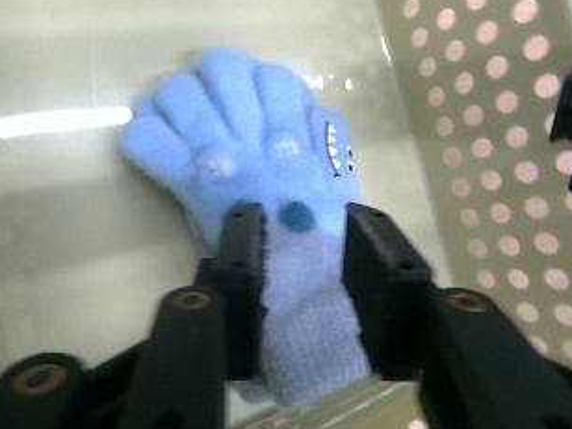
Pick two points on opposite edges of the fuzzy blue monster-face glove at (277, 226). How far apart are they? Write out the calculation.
Actual size ≈ 12.8 cm
Edge pixels: (199, 67), (353, 380)
Size in pixels = √((353 - 199)² + (380 - 67)²) = 349 px
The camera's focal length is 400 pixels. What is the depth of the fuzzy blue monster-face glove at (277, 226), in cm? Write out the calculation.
Distance = focal length · actual size / size in pixels = 400 · 12.8 / 349 = 14.7 cm
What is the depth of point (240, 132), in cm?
15.2
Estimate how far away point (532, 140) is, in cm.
16.0
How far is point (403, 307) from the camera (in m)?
0.075
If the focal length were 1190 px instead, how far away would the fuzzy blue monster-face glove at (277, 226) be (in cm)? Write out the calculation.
Distance = focal length · actual size / size in pixels = 1190 · 12.8 / 349 = 43.6 cm
